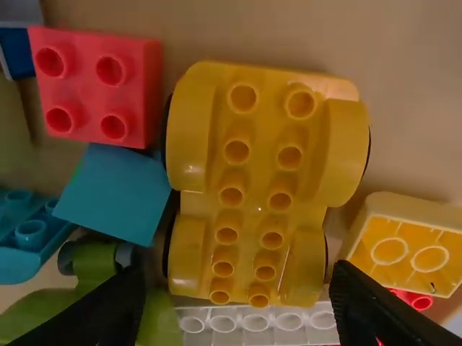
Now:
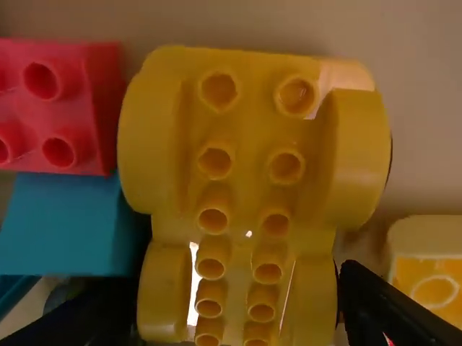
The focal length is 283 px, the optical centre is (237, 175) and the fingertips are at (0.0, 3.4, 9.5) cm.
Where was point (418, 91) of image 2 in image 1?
[394, 97]
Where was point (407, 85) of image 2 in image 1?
[386, 92]
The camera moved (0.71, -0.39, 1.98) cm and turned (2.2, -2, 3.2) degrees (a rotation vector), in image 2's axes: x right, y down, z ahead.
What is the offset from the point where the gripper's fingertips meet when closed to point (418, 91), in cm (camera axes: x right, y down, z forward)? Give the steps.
In image 1: (394, 97)
Lens distortion: small
Without the rotation = (394, 97) rotated by (-2.2, 2, -3.2) degrees = (401, 98)
Parallax in x = 401 - 418 = -17 px
Pixels from centre = 401 - 237 = 164 px
Depth = (focal length * move right - pixels from centre * move ahead) / parallax = (283 * 0.71 - 164 * 1.98) / (-17) = (200.93 - 324.72) / (-17) = -123.79 / (-17) = 7.3 cm
Right of the camera = (x - centre x) * depth / focal length = (418 - 237) * 7.3 / 283 = 4.7 cm
Down from the camera = (y - centre y) * depth / focal length = (91 - 175) * 7.3 / 283 = -2.2 cm
From the fingertips = (right, down, depth) - fingertips = (4.7, -2.2, 7.3) - (0.0, 3.4, 9.5) = (4.7, -5.6, -2.2) cm
Between the fingers? no
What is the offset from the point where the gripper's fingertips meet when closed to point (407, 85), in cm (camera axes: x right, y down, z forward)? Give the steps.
In image 1: (386, 92)
Lens distortion: small, but the point shifts too little to triangulate reliably
Depth by eye: about 7.9 cm
Right of the camera = (x - centre x) * depth / focal length = (407 - 237) * 7.9 / 283 = 4.7 cm
Down from the camera = (y - centre y) * depth / focal length = (85 - 175) * 7.9 / 283 = -2.5 cm
From the fingertips = (right, down, depth) - fingertips = (4.7, -2.5, 7.9) - (0.0, 3.4, 9.5) = (4.7, -5.9, -1.6) cm
Between the fingers? no
